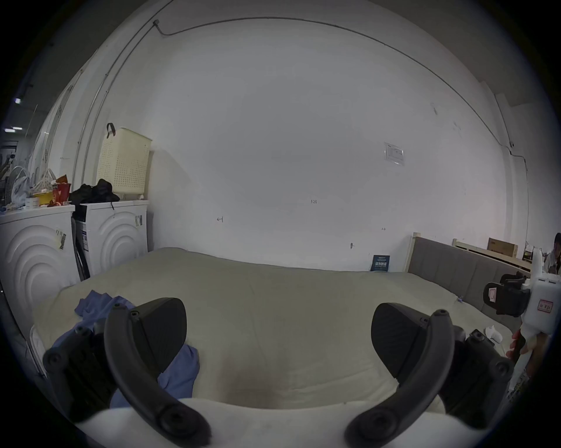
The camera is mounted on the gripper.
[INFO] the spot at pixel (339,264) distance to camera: 1178 millimetres.
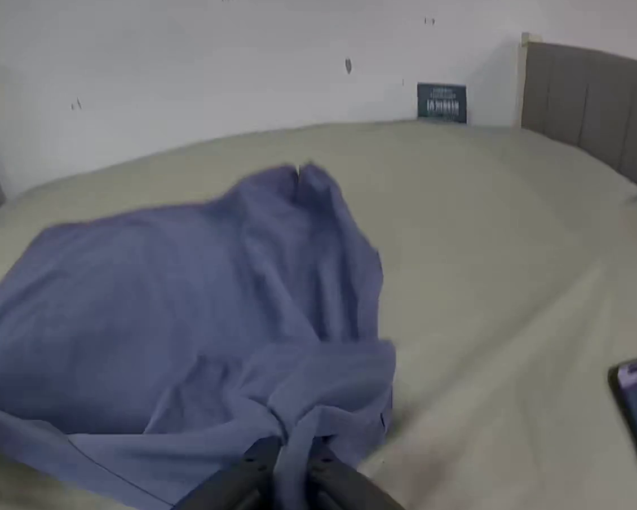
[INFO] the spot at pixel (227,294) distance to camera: 260 millimetres.
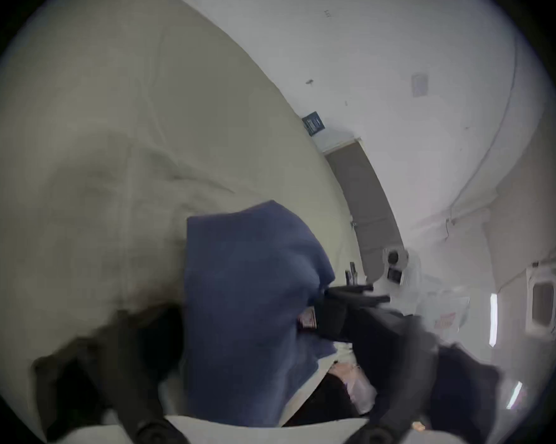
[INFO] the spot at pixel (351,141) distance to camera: 1239 millimetres.
